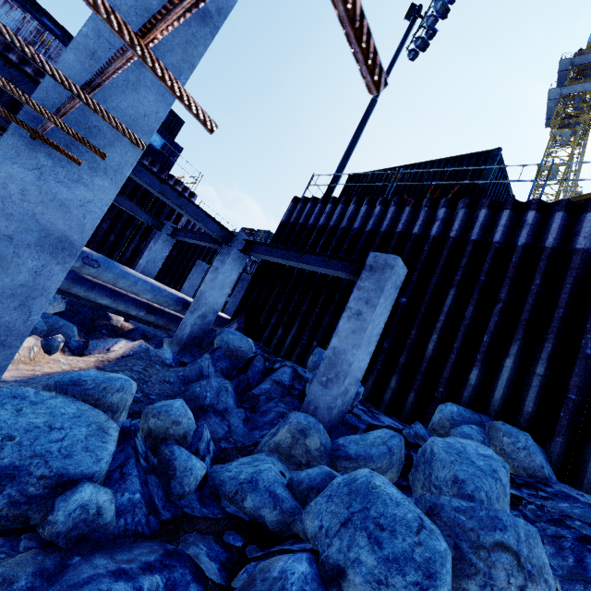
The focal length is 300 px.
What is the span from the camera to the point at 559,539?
133 inches

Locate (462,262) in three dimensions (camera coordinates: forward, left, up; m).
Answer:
(7.39, -4.17, 0.82)

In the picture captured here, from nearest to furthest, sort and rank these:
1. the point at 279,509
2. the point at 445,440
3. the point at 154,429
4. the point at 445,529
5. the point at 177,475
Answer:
the point at 445,529
the point at 279,509
the point at 177,475
the point at 154,429
the point at 445,440

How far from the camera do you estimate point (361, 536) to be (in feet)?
7.23

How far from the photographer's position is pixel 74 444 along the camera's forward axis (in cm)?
240

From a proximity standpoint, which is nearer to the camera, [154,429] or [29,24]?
[154,429]

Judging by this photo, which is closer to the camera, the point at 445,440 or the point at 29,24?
the point at 445,440

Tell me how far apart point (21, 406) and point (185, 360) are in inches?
216

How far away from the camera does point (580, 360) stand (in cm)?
548

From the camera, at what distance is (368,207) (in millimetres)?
9883

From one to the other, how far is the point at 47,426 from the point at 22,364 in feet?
13.6

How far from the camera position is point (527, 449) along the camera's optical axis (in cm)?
475

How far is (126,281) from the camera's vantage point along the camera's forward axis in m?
8.77

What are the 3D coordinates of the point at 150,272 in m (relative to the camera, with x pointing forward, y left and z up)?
(12.14, 5.98, 0.93)

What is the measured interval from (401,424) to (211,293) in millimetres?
5973

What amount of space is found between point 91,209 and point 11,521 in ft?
7.37

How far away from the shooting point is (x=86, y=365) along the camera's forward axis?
6.07 metres

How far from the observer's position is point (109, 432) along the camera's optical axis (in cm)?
268

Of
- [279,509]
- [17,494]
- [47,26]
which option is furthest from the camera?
[47,26]

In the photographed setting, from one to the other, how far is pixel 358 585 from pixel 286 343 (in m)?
7.55

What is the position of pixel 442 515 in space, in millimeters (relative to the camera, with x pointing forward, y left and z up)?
(2477, -1234, -1846)

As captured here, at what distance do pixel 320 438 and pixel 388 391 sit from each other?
141 inches

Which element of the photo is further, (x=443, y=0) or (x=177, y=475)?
(x=443, y=0)
